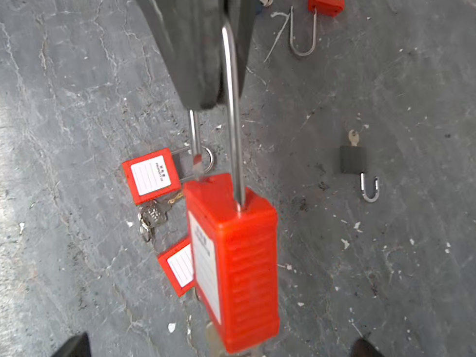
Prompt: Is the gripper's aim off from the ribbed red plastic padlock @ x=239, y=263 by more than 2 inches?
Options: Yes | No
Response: No

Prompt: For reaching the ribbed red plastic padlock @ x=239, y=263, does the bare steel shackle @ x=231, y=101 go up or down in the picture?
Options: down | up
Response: down

